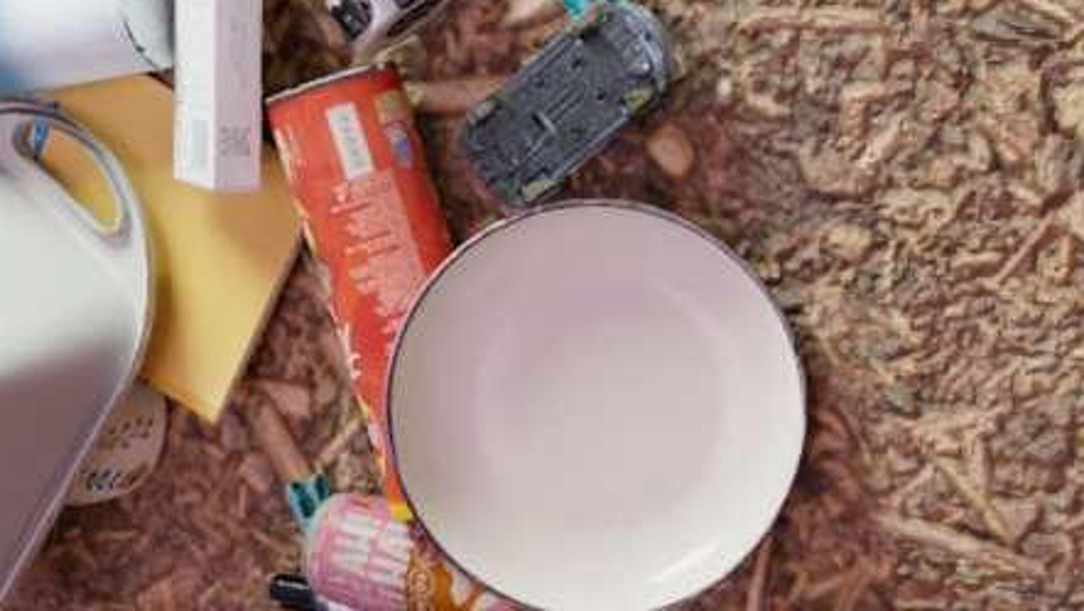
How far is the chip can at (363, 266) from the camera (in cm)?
109.1
